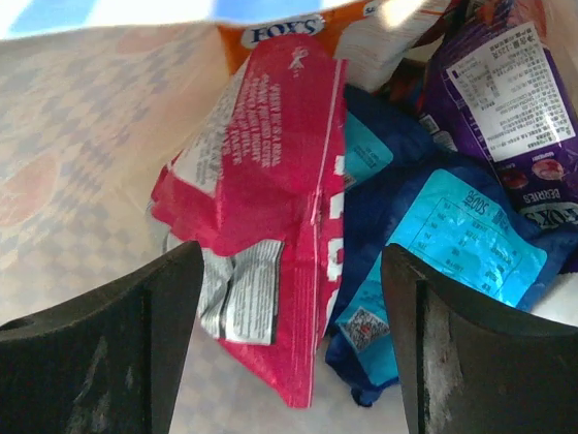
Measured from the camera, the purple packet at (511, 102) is 0.212 m away.
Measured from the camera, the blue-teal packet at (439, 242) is 0.221 m away.
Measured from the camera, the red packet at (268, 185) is 0.197 m away.
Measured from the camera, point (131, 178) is 0.314 m away.
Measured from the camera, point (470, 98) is 0.233 m away.
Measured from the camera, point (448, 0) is 0.224 m away.
